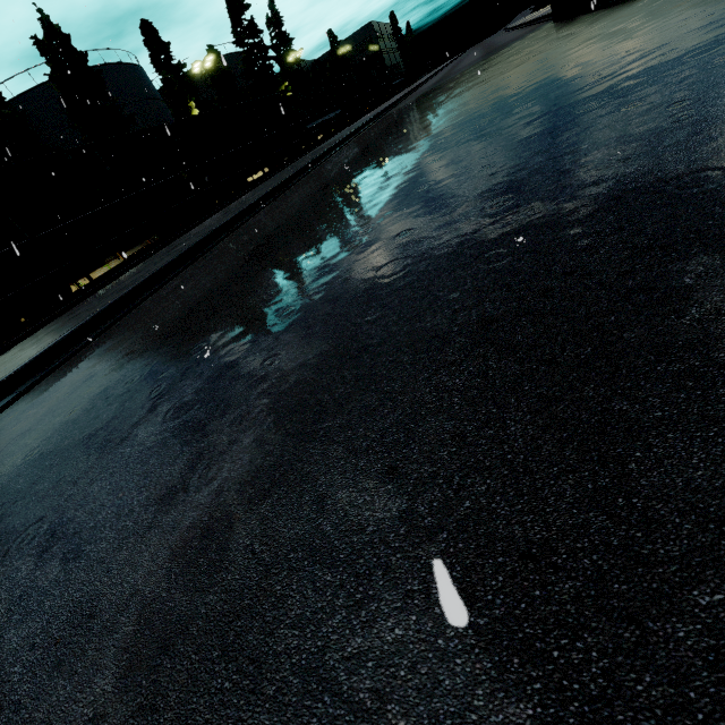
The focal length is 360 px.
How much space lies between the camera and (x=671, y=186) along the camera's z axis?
1.81m

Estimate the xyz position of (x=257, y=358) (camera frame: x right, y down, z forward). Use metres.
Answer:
(-0.71, -0.03, 2.47)

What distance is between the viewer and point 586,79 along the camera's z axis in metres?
4.58

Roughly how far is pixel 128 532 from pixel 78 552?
0.98 ft

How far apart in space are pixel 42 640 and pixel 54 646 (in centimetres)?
10

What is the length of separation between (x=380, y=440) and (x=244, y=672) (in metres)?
0.76

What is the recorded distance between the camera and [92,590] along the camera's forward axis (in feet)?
4.72

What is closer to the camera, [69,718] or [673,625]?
[673,625]

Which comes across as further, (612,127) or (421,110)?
(421,110)

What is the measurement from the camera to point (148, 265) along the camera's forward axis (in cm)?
1046

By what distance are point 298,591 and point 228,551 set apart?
37cm

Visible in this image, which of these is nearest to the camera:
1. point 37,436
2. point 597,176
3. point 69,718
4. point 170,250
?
point 69,718

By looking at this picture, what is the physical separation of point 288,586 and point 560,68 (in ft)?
27.8

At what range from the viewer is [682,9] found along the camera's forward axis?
532 cm

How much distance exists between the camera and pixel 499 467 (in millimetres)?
1062

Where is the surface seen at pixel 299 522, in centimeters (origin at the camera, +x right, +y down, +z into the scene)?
(-21, 55, 123)

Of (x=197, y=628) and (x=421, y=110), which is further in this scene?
(x=421, y=110)

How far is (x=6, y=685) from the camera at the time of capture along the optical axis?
126 cm

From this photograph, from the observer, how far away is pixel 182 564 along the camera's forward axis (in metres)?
1.33

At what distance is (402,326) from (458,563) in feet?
4.04

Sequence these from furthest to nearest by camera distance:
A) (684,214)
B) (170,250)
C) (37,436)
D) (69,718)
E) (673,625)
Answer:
(170,250), (37,436), (684,214), (69,718), (673,625)

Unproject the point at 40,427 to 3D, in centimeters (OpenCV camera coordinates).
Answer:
(-317, 64, 357)

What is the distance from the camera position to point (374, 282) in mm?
2576
